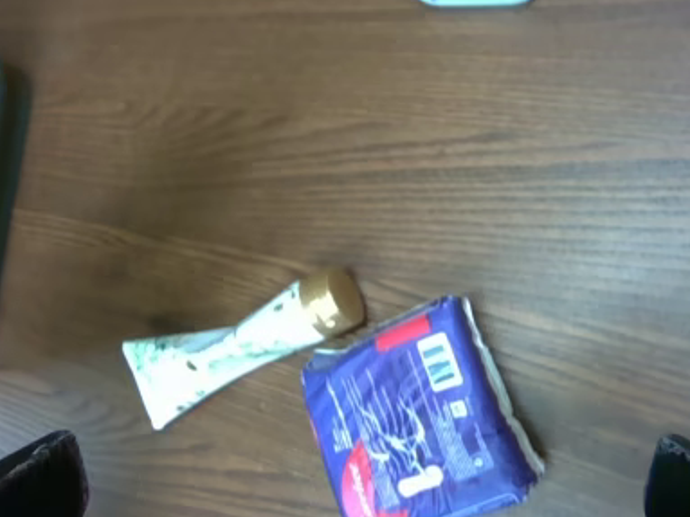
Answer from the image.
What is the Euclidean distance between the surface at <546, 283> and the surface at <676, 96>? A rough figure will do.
6 inches

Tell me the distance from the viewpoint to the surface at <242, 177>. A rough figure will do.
20 inches

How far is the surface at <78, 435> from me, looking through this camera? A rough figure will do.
22 inches

